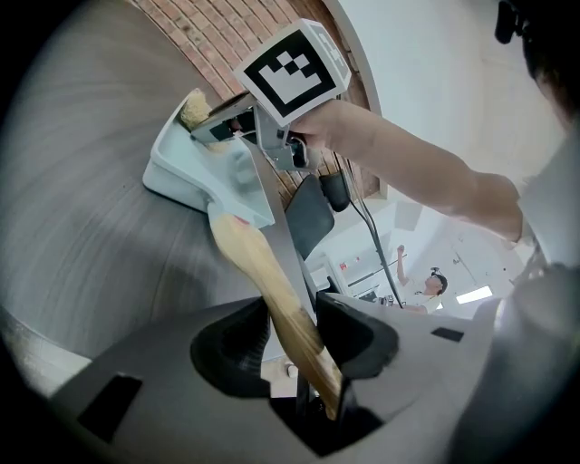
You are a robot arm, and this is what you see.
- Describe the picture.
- In a fisheye view, black gripper jaws hold a wooden handle near a pale blue container on a gray surface, while a person's arm holds another device with a black-and-white marker cube over it.
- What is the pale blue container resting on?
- It is resting on a gray surface with a wood-like grain.
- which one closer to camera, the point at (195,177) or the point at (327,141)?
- the point at (195,177)
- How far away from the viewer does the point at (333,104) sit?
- 10.8 cm
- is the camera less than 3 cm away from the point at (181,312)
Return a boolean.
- false
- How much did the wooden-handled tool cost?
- The photo can't show what the wooden-handled tool cost.
